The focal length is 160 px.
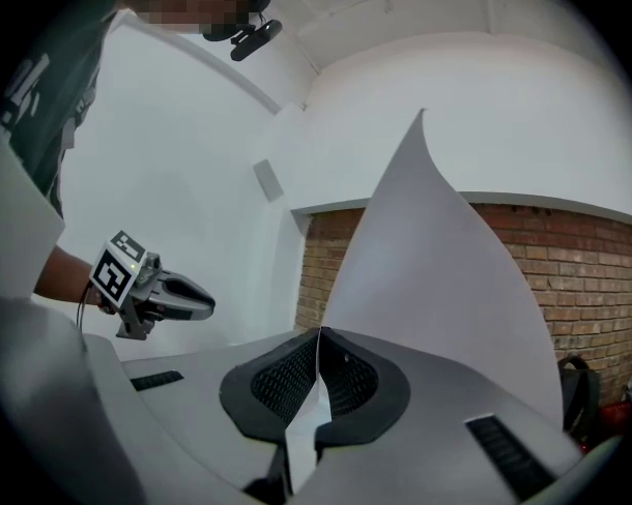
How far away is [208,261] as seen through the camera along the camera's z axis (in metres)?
0.688

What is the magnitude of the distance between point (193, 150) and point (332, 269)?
37.01 inches

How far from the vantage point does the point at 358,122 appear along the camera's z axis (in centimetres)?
69.6

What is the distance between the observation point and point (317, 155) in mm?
829

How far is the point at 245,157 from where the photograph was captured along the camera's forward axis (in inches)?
30.83

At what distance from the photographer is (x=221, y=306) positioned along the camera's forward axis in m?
0.737

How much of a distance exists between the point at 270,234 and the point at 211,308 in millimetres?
671

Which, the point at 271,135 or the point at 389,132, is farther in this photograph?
the point at 271,135

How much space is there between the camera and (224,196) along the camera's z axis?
2.379 feet

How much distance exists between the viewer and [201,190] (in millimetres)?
634

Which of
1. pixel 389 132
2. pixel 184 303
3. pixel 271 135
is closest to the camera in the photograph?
pixel 184 303

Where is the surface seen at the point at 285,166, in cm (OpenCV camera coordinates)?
(-17.6, -49.8, 82.5)

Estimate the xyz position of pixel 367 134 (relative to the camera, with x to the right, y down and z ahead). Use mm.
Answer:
(256, -597, 655)

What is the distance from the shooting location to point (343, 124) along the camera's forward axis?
75.7 centimetres

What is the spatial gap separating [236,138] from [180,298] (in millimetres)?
932

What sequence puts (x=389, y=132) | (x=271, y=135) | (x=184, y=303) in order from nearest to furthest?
(x=184, y=303)
(x=389, y=132)
(x=271, y=135)

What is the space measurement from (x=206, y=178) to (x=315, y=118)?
2.765 ft

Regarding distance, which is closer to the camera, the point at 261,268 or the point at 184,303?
the point at 184,303

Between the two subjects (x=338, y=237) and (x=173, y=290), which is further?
(x=338, y=237)

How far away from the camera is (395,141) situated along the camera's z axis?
1.850 ft

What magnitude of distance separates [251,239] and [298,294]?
433 millimetres

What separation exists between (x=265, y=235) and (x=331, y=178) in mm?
479

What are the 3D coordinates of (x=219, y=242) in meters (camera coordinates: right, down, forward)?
(-0.494, -0.050, 0.725)
